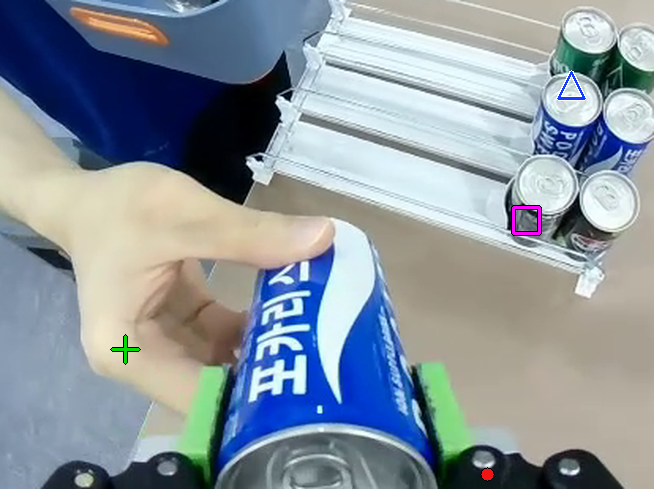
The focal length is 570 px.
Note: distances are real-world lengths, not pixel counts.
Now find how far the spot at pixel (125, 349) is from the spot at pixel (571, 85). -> Around 400 mm.
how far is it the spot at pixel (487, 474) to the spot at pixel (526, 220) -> Around 395 mm, point to point.
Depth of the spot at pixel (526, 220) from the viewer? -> 462 mm.
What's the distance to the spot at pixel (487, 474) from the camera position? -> It's 98 mm away.
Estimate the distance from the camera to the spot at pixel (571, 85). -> 435 mm, roughly.
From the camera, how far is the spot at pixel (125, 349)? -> I'd estimate 213 mm.
